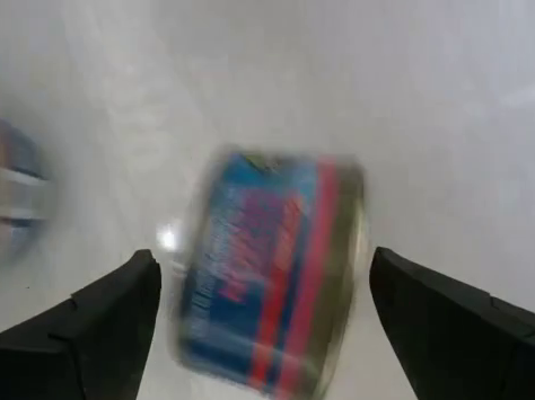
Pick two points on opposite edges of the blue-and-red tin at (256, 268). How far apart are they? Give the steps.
Real span ≈ 4.5 cm
Endpoints: (193, 251), (351, 294)
Span in the image = √((351 − 193)² + (294 − 251)²) = 164 px
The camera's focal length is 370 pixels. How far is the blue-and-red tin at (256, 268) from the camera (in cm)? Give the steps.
Depth = focal length × real span ÷ span in the image = 370 × 4.5 ÷ 164 = 10.2 cm
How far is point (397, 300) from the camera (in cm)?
9.0
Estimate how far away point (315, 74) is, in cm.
18.2
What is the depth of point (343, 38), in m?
0.183
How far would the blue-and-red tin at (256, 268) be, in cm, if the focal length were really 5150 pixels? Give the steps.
Depth = focal length × real span ÷ span in the image = 5150 × 4.5 ÷ 164 = 141.3 cm
